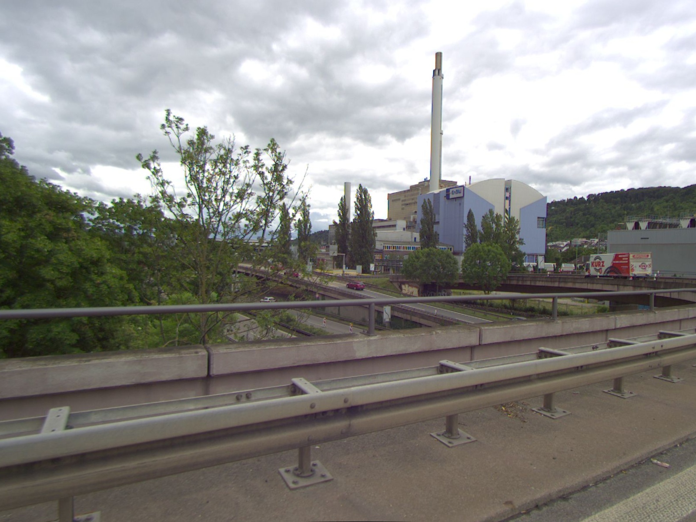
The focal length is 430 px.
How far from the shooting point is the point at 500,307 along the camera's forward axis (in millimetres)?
73617

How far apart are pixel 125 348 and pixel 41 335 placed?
10.8 feet

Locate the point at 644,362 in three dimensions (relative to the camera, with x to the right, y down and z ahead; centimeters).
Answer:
(321, 106, 452)

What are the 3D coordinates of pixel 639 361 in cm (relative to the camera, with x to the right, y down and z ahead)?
(307, 102, 439)

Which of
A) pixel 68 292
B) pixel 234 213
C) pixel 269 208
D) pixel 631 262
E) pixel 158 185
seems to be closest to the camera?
pixel 158 185

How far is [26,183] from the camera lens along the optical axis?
17882 mm

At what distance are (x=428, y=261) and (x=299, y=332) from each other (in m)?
25.9

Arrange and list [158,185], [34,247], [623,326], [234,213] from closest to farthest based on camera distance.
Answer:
1. [623,326]
2. [158,185]
3. [234,213]
4. [34,247]

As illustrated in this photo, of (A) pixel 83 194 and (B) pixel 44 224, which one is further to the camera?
(A) pixel 83 194

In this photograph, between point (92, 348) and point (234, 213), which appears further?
point (92, 348)

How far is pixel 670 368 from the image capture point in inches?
232

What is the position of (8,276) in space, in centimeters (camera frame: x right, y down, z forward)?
(-1307, 60, 1702)

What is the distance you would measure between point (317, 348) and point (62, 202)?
101 feet

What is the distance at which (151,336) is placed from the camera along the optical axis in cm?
1584

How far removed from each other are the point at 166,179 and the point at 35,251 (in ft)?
34.1

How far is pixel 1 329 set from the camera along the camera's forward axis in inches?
633

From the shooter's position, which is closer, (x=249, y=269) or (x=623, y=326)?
(x=623, y=326)

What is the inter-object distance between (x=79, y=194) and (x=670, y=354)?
21497 mm

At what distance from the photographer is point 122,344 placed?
1969cm

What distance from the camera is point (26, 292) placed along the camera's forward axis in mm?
17248

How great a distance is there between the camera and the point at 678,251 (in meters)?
77.1

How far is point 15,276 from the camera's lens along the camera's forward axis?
18.8m

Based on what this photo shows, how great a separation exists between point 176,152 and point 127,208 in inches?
1001
